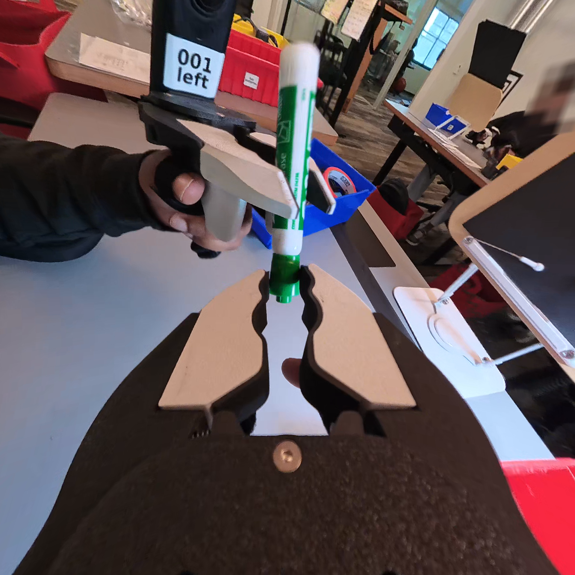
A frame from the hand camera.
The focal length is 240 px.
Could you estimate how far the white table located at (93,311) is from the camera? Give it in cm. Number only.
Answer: 29.2
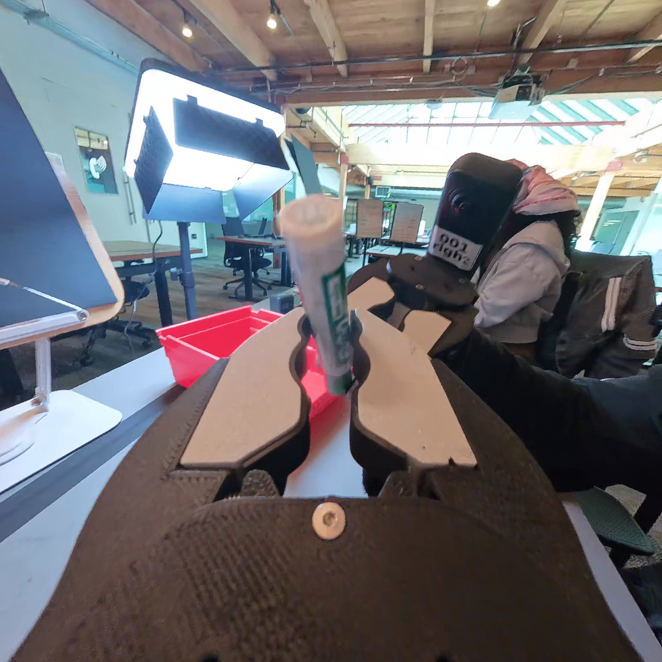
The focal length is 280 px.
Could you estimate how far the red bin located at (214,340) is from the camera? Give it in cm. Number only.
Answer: 57.1
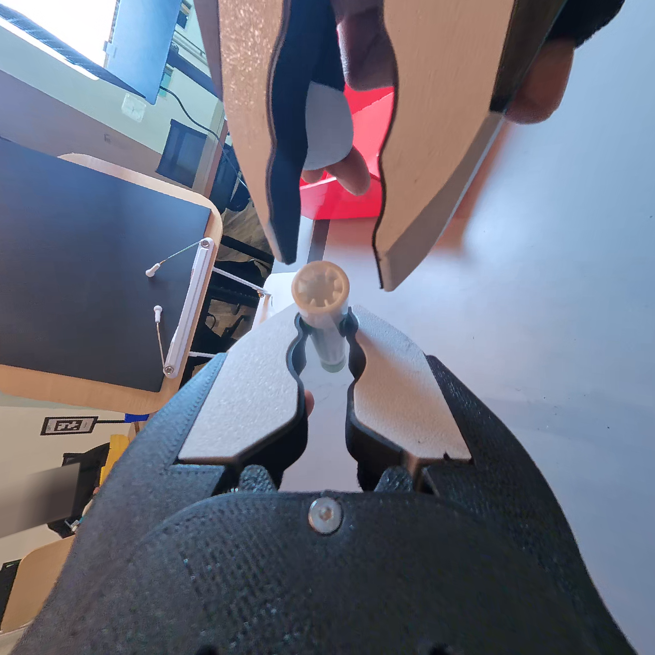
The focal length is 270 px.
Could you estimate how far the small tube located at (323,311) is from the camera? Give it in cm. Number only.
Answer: 8.5
